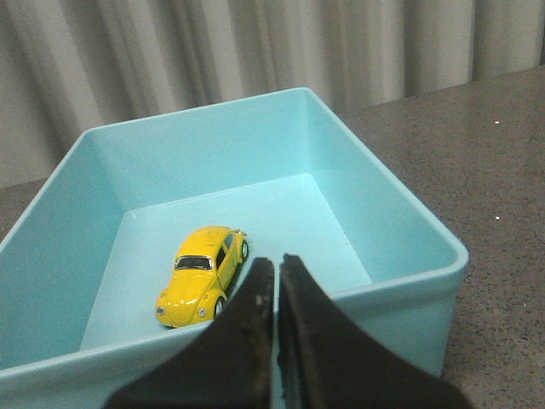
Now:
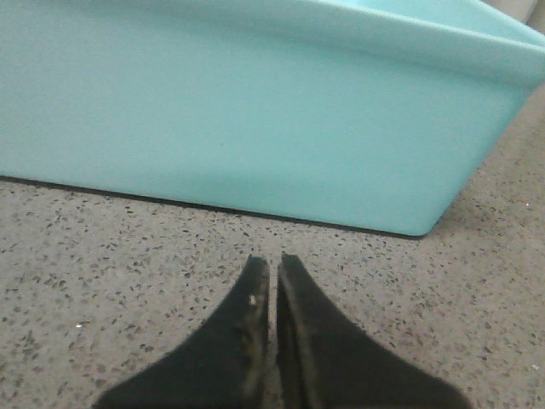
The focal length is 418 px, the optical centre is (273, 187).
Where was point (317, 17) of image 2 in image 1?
hidden
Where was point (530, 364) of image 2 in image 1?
out of view
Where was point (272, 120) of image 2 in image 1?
hidden
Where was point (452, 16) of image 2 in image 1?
[378, 182]
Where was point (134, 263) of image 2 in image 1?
out of view
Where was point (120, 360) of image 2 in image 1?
out of view
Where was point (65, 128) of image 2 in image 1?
out of view
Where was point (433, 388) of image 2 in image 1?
on the gripper
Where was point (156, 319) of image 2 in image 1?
out of view
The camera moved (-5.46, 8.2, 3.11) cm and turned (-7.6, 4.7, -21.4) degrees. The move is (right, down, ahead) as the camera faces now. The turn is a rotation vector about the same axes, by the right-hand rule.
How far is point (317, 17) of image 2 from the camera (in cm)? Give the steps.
Match in image 1: hidden, so can't triangulate
Depth: about 13.8 cm
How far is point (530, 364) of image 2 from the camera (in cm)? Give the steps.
Match in image 1: out of view, so can't triangulate
Depth: about 17.2 cm
